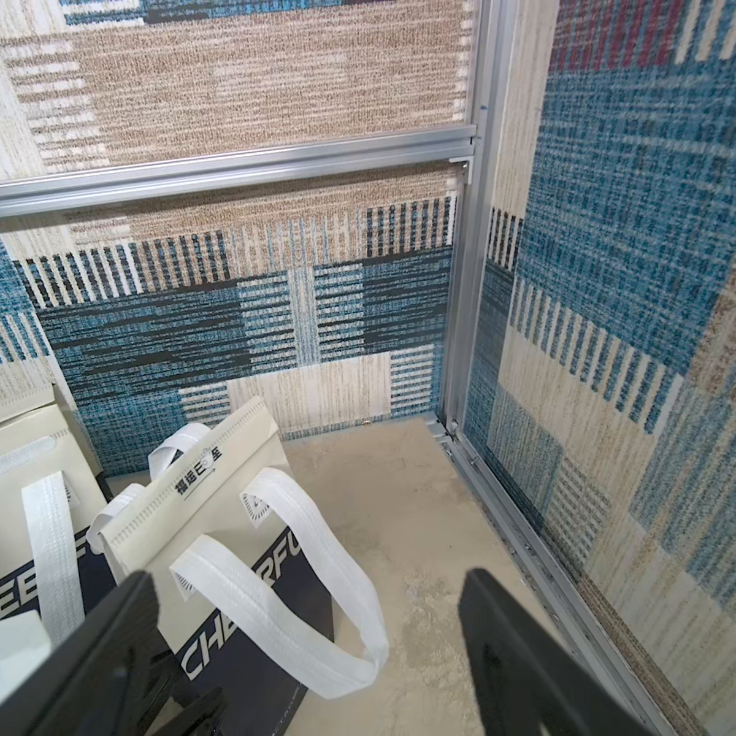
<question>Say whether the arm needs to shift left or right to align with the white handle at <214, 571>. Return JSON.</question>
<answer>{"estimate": "left"}</answer>
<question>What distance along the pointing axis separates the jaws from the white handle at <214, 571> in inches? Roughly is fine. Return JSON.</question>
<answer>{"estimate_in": 4}</answer>
